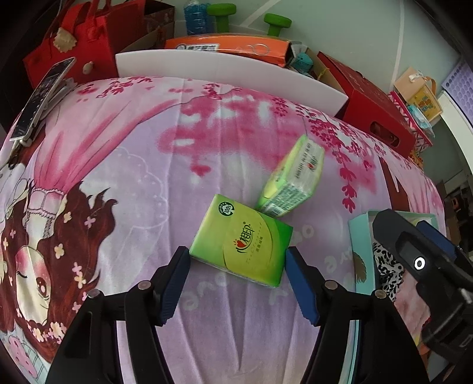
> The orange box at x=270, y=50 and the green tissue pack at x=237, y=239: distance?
264 mm
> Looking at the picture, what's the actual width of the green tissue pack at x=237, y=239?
62 mm
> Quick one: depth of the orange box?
192 mm
